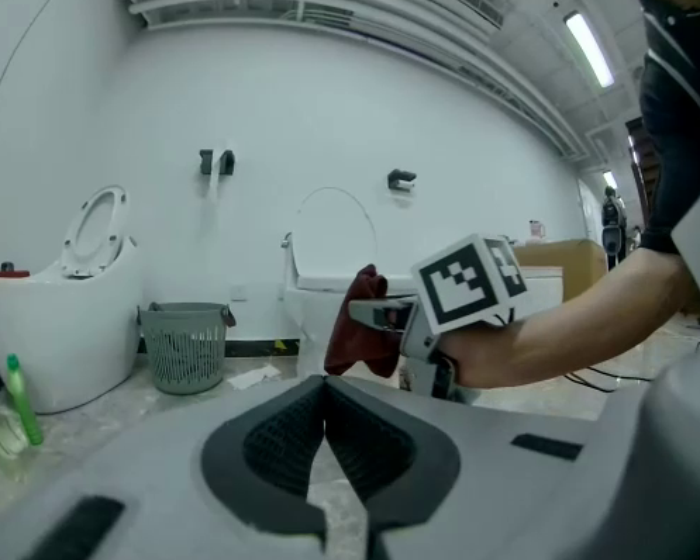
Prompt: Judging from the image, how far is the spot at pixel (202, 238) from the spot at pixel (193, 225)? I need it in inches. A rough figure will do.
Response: 4 in

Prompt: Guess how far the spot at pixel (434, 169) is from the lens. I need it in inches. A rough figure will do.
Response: 59 in

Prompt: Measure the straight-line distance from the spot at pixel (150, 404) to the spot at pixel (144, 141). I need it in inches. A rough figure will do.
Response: 57 in

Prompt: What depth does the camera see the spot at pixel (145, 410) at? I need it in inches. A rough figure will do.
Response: 18 in

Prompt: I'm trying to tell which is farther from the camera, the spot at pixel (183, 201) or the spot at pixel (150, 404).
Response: the spot at pixel (183, 201)

